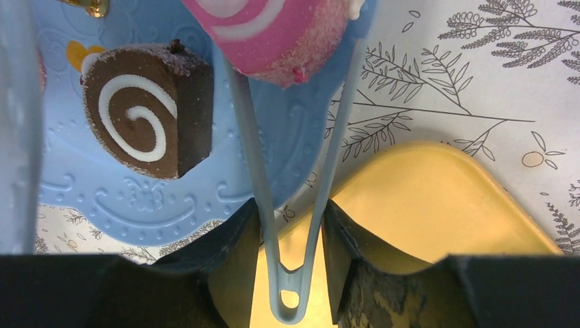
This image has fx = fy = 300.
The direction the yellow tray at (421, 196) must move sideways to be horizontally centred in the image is left.
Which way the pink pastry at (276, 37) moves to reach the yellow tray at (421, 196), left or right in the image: right.
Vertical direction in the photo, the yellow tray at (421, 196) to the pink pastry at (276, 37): up.
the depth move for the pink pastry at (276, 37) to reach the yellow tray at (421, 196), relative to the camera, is farther
